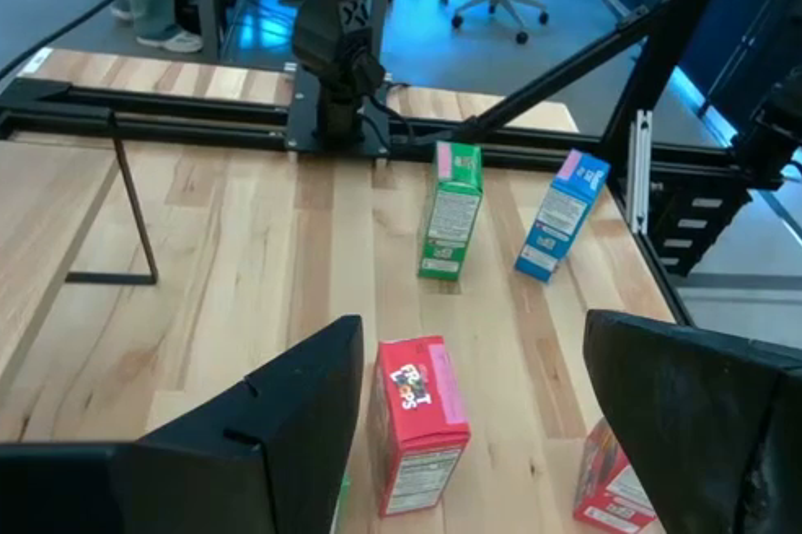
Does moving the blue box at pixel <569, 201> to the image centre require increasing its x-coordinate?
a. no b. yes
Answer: a. no
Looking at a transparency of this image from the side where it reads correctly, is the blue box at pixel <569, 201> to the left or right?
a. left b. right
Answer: b. right
